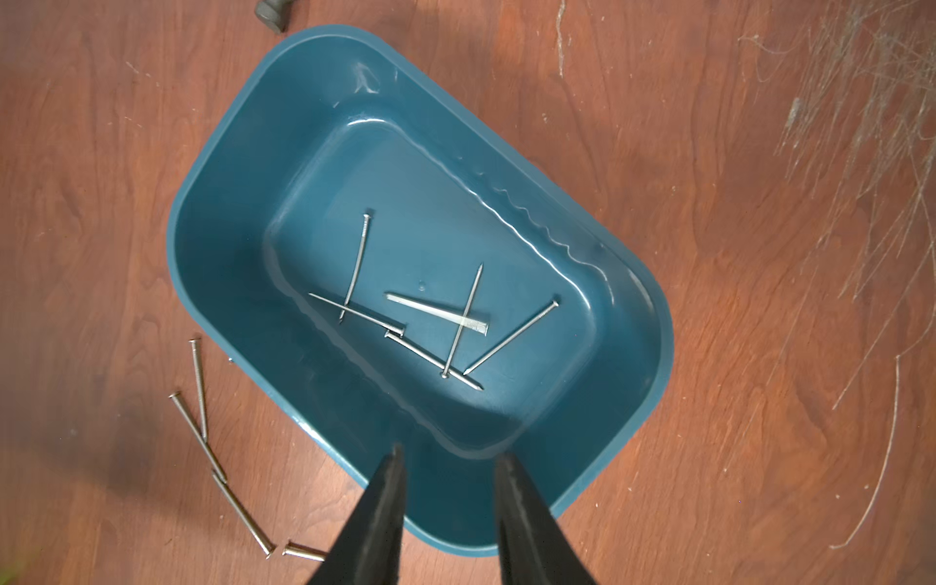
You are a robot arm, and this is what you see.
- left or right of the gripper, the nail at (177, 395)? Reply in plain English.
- From what I can see, left.
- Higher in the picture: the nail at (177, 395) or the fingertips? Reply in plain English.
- In the picture, the nail at (177, 395) appears higher than the fingertips.
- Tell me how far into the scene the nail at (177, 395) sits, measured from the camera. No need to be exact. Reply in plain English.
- The nail at (177, 395) sits about 248 millimetres away.
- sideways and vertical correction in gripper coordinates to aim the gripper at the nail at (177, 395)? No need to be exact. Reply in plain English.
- It's 210 millimetres left and 91 millimetres down in the gripper's frame.
